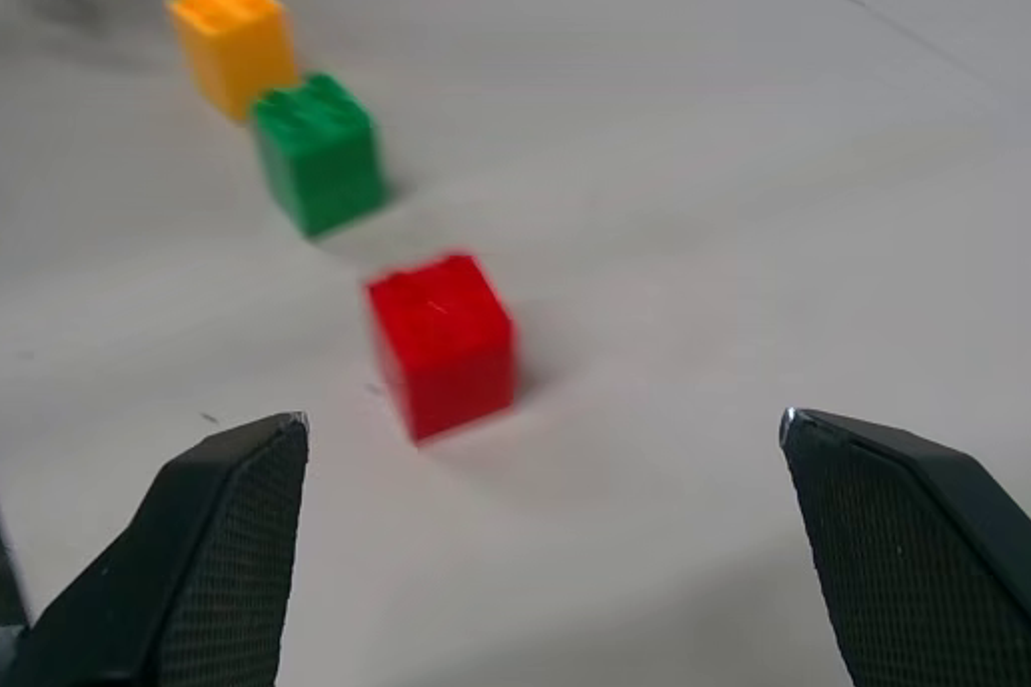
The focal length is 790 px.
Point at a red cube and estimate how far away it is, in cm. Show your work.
Position in the image: (444, 330)
Edges: (416, 270), (475, 418)
Apparent size = √((475 - 416)² + (418 - 270)²) = 159 px
True size ≈ 4.2 cm
Depth = focal length × true size / apparent size = 790 × 4.2 / 159 = 20.9 cm
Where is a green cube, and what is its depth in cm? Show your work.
Position in the image: (314, 136)
Edges: (294, 88), (347, 220)
Apparent size = √((347 - 294)² + (220 - 88)²) = 142 px
True size ≈ 4.4 cm
Depth = focal length × true size / apparent size = 790 × 4.4 / 142 = 24.5 cm
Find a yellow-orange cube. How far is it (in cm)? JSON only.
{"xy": [234, 30], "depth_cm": 27.3}
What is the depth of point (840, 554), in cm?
8.7
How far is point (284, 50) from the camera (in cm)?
28.7
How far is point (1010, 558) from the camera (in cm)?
6.4
